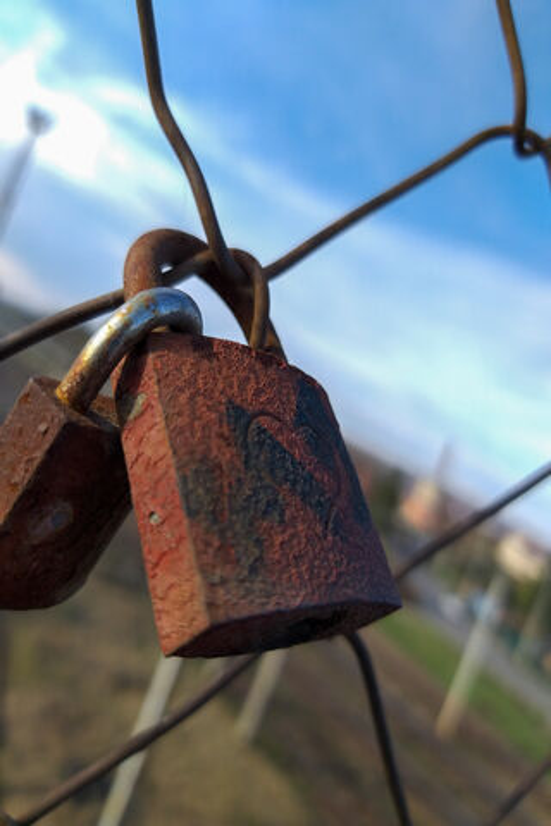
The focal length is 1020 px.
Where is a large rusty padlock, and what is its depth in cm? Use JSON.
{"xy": [240, 489], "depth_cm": 15.1}
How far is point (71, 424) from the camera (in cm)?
15.2
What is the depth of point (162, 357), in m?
0.152
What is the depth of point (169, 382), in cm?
15.2
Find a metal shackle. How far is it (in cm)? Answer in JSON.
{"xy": [126, 339], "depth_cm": 15.2}
